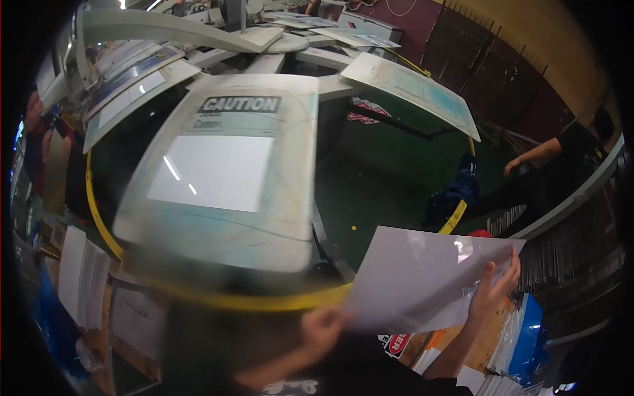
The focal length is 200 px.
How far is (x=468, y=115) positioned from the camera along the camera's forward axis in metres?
0.95

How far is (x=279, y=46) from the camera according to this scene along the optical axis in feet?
3.11

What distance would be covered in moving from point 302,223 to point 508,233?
6.100 ft

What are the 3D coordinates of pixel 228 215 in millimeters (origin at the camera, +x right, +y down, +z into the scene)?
(-207, 31, 420)

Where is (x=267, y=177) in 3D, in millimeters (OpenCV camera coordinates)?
(-139, -62, 509)

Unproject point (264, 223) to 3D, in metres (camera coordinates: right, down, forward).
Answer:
(-0.126, 0.049, 0.440)

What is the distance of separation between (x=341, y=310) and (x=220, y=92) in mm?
885

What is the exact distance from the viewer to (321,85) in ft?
2.79

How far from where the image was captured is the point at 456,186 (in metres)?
0.83

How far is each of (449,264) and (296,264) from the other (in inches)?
11.44

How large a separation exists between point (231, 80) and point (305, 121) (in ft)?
1.64

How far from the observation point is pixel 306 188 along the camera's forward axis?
1.665 ft

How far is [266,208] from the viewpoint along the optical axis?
0.46m

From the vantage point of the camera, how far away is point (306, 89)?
29.20 inches

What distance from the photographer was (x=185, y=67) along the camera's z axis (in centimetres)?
84.1

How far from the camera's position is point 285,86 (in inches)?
29.30

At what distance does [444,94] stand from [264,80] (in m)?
1.14
